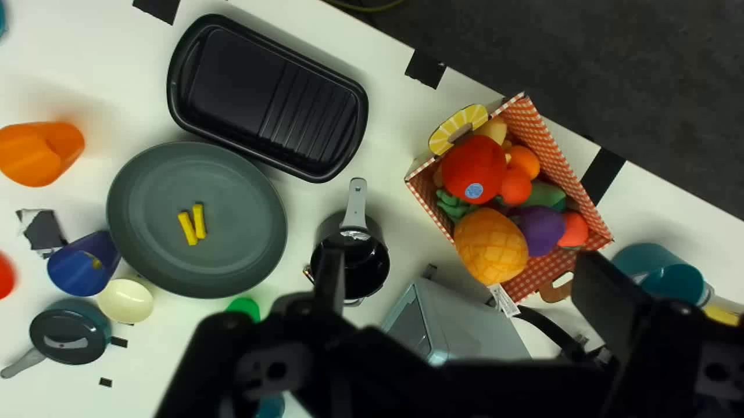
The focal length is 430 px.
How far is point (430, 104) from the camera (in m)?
0.598
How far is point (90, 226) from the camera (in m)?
0.634
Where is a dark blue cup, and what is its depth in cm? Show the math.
Pixel: (81, 270)
Opposite edges: (72, 242), (98, 292)
Size in pixels = sqrt((98 - 72)**2 + (292 - 242)**2) = 56 px
Real size ~ 7.9 cm
Depth = focal length * real size / size in pixels = 430 * 7.9 / 56 = 60.7 cm
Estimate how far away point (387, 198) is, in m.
0.650
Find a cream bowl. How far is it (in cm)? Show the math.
Pixel: (125, 301)
Opposite edges: (96, 301), (153, 301)
Size in pixels = 153 - 96 = 57 px
Real size ~ 8.3 cm
Depth = focal length * real size / size in pixels = 430 * 8.3 / 57 = 62.6 cm
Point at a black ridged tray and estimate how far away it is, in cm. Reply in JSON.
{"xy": [267, 98], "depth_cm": 57.2}
